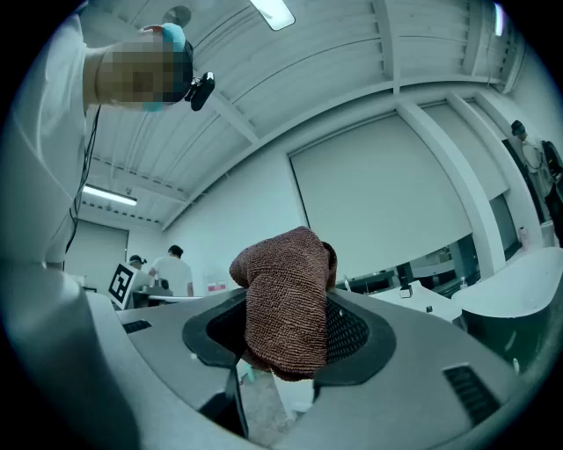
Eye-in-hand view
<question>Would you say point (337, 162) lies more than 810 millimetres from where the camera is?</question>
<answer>yes</answer>
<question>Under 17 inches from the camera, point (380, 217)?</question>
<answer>no</answer>
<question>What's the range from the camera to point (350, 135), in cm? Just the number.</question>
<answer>134.7</answer>
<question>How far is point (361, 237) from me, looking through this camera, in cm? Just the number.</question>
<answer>110.2</answer>
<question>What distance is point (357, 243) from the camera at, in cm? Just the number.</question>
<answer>111.1</answer>
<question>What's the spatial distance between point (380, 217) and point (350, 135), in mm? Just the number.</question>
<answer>1052</answer>
